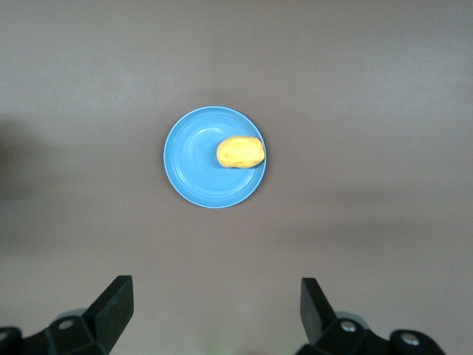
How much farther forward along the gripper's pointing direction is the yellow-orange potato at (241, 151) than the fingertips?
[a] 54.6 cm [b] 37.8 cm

b

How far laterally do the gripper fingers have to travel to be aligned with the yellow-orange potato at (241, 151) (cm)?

2.0 cm to the right

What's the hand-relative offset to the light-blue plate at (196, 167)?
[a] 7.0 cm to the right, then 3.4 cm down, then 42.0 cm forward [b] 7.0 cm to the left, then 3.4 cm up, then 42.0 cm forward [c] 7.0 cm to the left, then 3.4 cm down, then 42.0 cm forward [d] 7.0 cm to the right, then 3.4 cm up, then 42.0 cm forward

b

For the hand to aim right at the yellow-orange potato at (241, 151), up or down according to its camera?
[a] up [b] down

a

